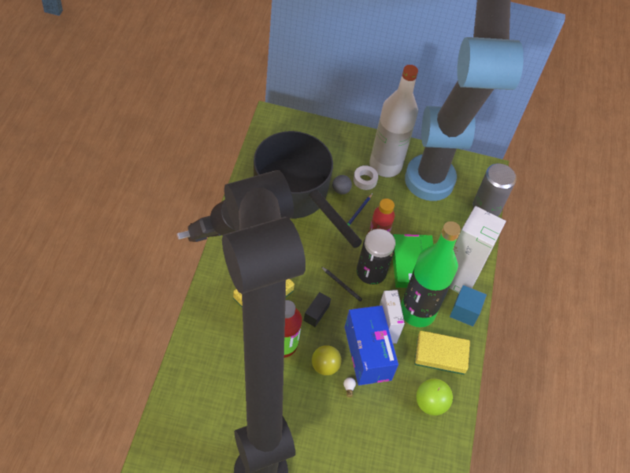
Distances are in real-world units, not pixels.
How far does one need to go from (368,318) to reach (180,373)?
0.373 metres

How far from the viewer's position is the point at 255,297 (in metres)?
1.015

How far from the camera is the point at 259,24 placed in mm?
3410

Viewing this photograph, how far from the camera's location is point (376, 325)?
1602 millimetres

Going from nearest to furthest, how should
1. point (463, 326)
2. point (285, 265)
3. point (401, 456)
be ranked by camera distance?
point (285, 265) → point (401, 456) → point (463, 326)

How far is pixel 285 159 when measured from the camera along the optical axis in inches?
74.63

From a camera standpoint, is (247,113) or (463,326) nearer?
(463,326)

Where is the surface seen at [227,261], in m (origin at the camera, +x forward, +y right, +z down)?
(1.002, -0.104, 0.030)

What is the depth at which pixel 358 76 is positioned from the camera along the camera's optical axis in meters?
2.023

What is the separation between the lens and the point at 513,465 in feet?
8.112

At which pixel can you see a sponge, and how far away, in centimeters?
[442, 352], 163.7 centimeters

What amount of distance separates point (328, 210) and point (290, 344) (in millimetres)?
291

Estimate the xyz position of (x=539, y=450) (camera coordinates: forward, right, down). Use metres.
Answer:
(2.506, 0.672, 0.641)

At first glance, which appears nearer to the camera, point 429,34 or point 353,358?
point 353,358

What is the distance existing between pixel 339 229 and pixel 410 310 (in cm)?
21.5

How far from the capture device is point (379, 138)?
5.975 feet

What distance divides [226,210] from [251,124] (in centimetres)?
75.3

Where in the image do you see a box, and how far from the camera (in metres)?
(371, 345), 1.577 metres

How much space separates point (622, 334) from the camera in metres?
2.758
